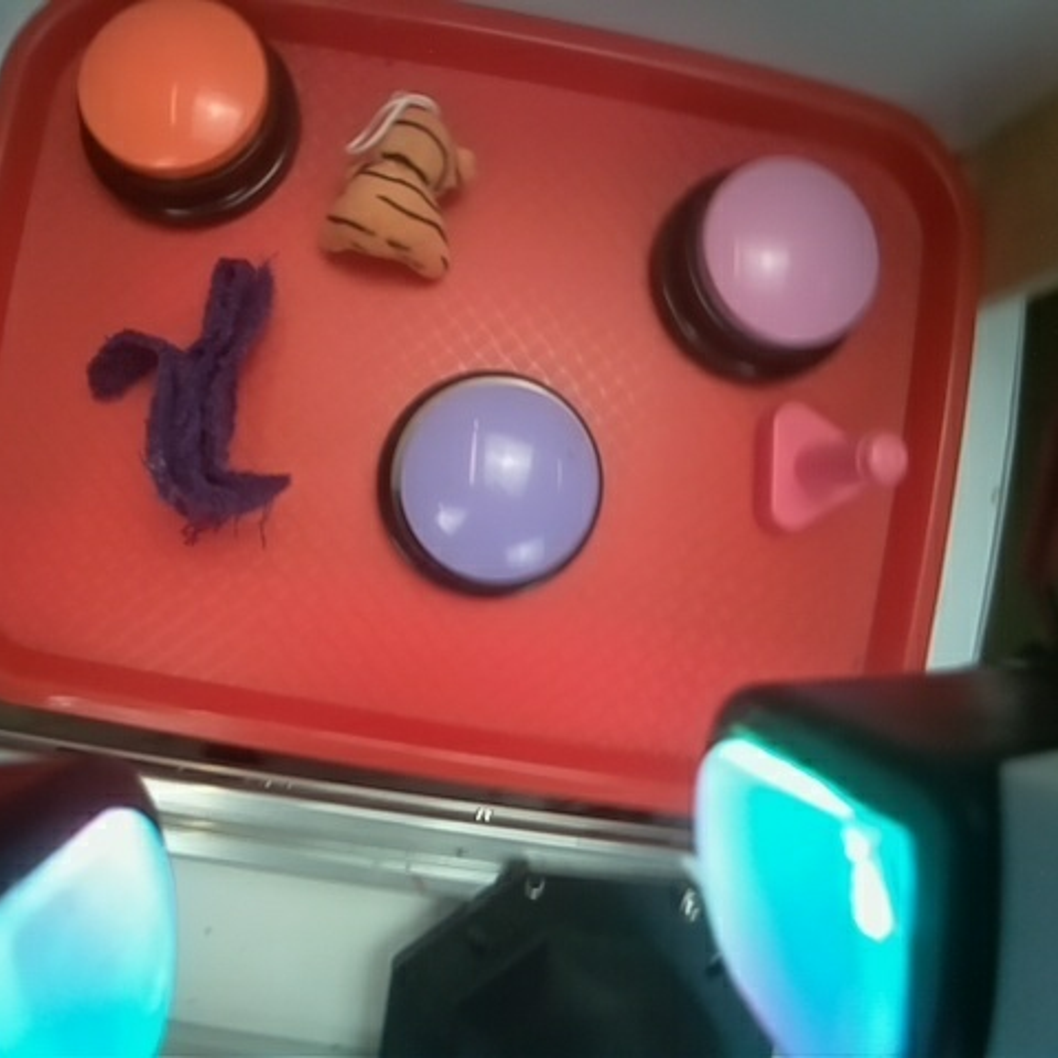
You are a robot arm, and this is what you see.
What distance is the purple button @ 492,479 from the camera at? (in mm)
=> 258
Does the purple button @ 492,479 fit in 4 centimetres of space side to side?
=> no
